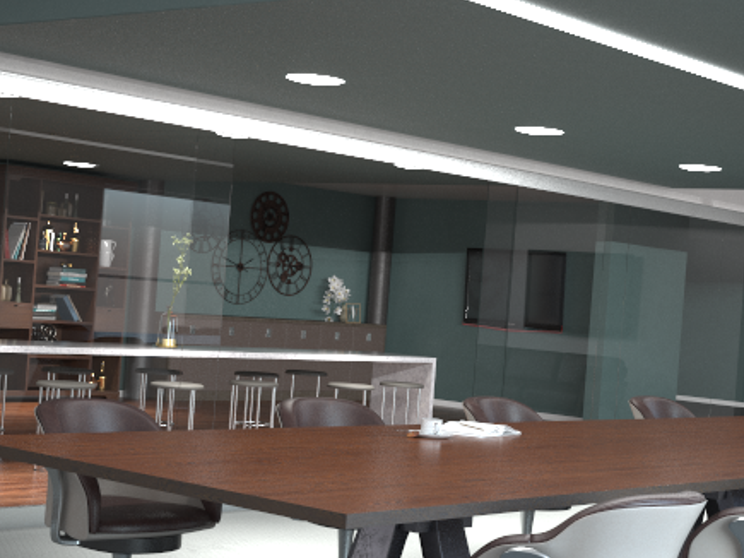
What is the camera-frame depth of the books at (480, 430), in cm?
505.1
